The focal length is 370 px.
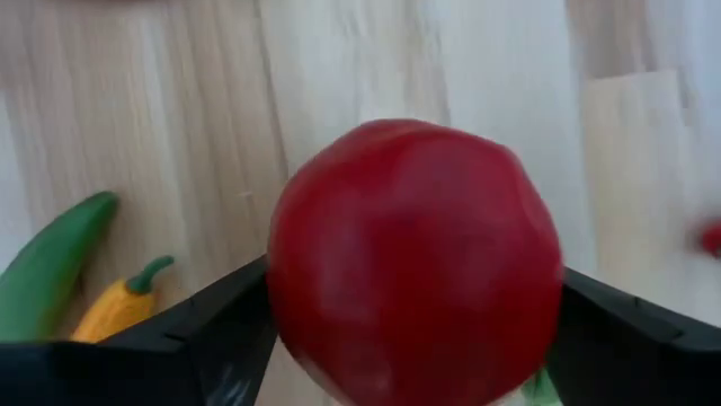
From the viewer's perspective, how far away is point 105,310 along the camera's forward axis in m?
0.10

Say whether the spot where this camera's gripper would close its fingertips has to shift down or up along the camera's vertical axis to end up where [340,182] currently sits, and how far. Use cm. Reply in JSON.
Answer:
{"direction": "up", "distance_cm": 2.3}

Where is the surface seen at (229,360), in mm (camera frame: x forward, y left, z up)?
(70, 26, -30)

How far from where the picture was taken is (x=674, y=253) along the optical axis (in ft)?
0.41

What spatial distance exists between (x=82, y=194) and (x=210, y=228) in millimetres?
39

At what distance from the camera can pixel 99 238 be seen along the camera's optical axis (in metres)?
0.11

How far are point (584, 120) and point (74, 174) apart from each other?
163mm

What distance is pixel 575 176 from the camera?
0.12 meters

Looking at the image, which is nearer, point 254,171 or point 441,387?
point 441,387

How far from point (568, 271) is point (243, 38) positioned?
11.3cm

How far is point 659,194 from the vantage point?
4.93 inches

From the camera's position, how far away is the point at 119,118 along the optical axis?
110mm

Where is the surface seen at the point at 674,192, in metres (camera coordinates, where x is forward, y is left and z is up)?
(0.126, -0.108, 0.004)

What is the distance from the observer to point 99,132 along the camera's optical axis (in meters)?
0.11

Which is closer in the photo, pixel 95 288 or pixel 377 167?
pixel 377 167

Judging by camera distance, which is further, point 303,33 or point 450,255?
point 303,33

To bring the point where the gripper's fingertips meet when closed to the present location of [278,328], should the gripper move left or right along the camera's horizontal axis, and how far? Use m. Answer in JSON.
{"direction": "left", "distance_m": 0.029}

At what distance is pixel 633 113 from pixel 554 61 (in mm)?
33

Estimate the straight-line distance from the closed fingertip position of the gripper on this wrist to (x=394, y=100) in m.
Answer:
0.05

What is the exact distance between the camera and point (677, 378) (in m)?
0.06

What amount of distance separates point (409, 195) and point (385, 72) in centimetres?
6.5

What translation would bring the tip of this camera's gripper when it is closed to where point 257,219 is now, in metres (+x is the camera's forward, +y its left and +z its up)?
(0.005, 0.044, 0.014)

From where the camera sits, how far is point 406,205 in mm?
65

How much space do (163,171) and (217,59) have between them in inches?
1.51

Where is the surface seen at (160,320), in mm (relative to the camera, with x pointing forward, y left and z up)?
(65, 36, -21)
